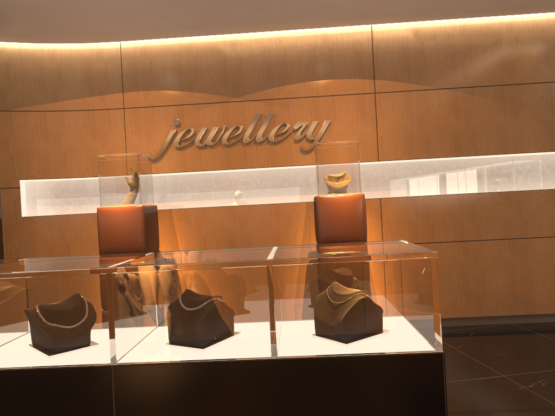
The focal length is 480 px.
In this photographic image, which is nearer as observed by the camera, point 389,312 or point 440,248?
point 389,312

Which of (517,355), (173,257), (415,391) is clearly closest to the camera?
(415,391)

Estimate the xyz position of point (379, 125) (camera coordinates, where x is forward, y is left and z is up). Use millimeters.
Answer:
(5248, -1116, 903)

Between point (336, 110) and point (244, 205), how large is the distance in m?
1.45

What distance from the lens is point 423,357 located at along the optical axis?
1.78 meters

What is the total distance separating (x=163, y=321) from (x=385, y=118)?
403 centimetres

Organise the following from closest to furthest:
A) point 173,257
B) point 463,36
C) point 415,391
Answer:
point 415,391
point 173,257
point 463,36

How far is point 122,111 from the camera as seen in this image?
5360 mm

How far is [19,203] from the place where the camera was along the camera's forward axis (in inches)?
205

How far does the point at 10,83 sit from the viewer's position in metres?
5.20

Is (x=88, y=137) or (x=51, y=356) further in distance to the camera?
(x=88, y=137)

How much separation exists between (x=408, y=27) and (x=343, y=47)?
0.73 m

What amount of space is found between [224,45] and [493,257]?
12.3 feet

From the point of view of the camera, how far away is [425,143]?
523 cm

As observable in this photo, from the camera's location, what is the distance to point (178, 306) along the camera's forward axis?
183cm

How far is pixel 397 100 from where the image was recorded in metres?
5.24

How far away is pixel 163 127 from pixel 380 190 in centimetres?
250

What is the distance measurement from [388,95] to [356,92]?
0.34 metres

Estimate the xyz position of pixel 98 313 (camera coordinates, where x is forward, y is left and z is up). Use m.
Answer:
(1.84, 0.68, -0.41)

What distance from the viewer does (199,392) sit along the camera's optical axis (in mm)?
1818

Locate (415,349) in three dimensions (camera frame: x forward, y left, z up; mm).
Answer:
(1792, -514, -526)

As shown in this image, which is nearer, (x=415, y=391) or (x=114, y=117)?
(x=415, y=391)

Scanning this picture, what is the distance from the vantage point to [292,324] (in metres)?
1.81
